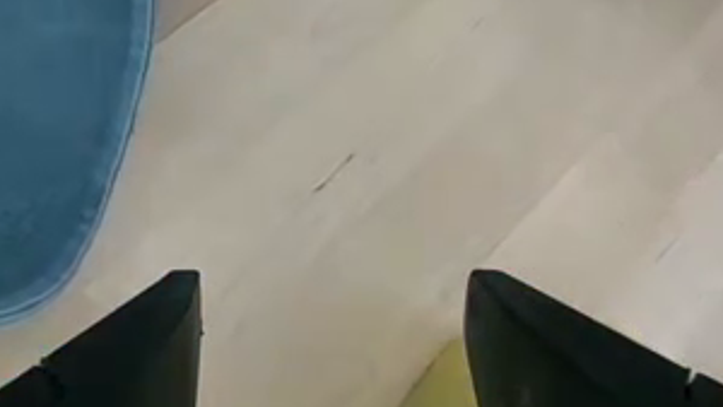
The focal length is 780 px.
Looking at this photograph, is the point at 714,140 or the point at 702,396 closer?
the point at 702,396

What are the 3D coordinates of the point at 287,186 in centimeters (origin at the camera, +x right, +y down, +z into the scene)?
(-2.6, -0.6, 27.2)

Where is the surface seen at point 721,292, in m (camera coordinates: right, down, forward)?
(0.161, 0.040, 0.385)

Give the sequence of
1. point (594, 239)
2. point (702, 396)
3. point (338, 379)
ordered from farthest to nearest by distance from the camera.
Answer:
point (594, 239), point (338, 379), point (702, 396)

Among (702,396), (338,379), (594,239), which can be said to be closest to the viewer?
(702,396)

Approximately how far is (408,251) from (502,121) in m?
0.071

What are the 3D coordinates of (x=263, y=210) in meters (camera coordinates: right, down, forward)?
(-0.034, 0.002, 0.266)

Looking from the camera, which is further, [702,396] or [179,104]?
[179,104]

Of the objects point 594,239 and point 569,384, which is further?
point 594,239

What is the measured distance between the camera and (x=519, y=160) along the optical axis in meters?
0.329

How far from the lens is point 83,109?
0.220 meters

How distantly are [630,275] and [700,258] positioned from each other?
4.5 centimetres

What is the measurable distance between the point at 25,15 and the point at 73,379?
173 mm

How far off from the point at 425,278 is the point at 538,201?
0.065 metres

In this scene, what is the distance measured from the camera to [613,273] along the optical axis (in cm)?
35.1

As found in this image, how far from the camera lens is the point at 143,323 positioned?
82 millimetres

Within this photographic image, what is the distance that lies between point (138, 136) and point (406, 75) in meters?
0.109

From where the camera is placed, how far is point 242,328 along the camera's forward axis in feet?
0.849

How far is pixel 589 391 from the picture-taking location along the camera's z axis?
75mm

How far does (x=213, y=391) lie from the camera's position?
9.89 inches

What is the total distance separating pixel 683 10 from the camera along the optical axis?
1.274 ft

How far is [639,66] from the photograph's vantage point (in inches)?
14.58
